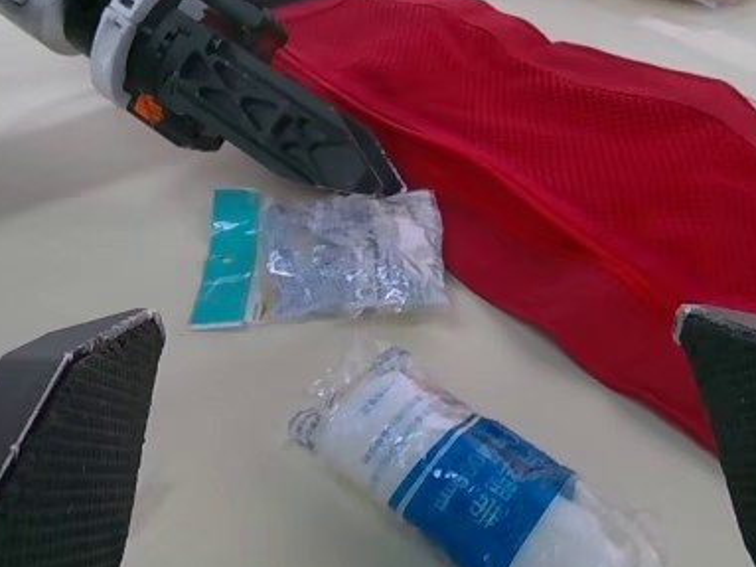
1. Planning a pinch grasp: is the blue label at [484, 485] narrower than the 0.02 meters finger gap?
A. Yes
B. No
B
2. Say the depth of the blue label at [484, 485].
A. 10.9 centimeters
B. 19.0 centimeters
B
